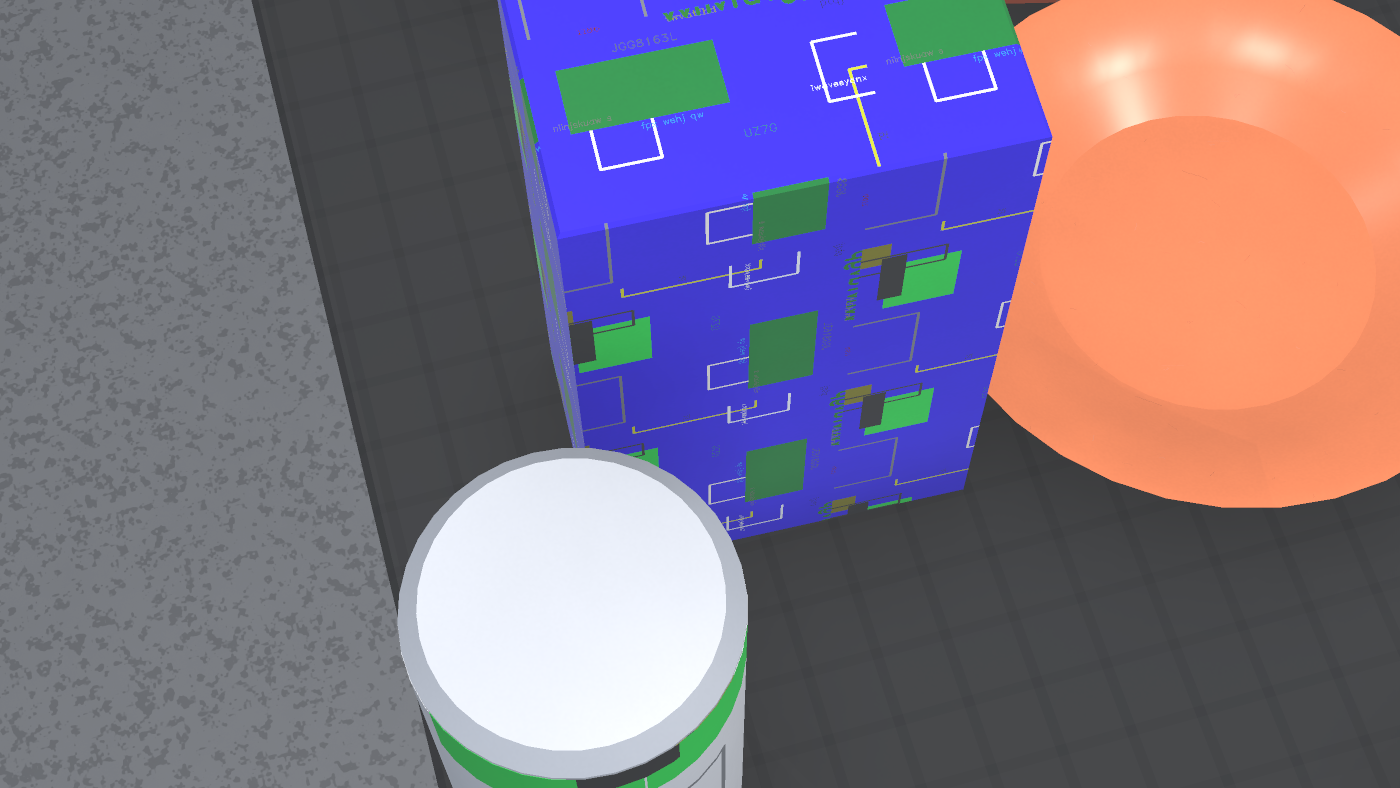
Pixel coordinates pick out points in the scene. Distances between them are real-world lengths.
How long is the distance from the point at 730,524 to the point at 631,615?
12.8 centimetres

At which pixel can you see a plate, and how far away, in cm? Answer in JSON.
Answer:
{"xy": [1213, 249], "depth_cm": 58.6}

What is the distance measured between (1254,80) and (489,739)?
30.5cm

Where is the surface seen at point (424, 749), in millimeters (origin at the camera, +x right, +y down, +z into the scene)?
(-143, 185, 1170)

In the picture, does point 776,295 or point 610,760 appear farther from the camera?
point 776,295

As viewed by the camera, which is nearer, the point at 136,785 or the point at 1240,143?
the point at 1240,143

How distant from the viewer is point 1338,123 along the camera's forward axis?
1.955 ft

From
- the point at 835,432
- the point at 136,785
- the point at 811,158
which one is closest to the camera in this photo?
the point at 811,158

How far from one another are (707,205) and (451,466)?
7.11 inches

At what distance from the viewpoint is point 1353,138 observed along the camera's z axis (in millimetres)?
594

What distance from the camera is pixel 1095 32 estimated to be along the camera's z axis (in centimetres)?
59.9

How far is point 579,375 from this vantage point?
0.454m

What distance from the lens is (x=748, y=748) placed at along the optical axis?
53.4 centimetres

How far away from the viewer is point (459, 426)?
570 millimetres

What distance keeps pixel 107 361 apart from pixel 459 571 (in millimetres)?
894

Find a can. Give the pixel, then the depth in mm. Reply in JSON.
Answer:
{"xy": [578, 628], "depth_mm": 418}

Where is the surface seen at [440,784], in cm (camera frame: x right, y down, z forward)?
(-6.1, 9.2, 53.2)

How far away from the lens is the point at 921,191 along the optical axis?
41.8 cm

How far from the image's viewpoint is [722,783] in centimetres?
47.3
